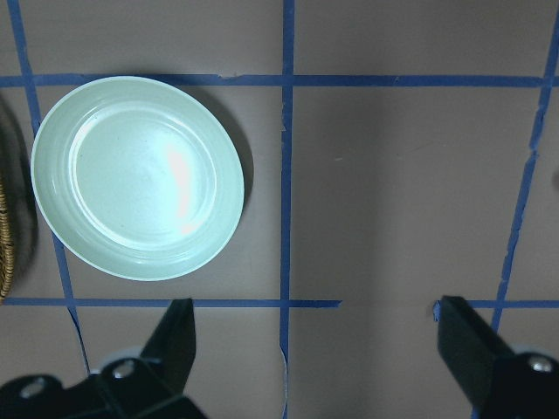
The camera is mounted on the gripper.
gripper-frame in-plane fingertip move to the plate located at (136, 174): 16.2 cm left, then 2.2 cm up
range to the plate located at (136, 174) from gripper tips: 29.3 cm
